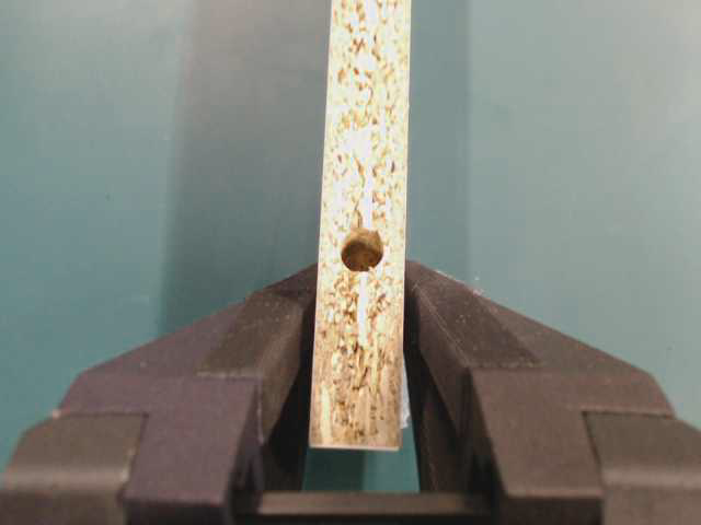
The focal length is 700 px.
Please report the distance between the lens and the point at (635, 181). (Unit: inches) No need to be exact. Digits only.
7
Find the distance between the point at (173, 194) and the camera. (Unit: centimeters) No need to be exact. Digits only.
18
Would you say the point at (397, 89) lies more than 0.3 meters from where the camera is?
No
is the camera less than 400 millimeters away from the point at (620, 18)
Yes
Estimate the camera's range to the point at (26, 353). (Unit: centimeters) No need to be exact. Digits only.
17
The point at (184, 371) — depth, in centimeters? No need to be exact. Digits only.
9
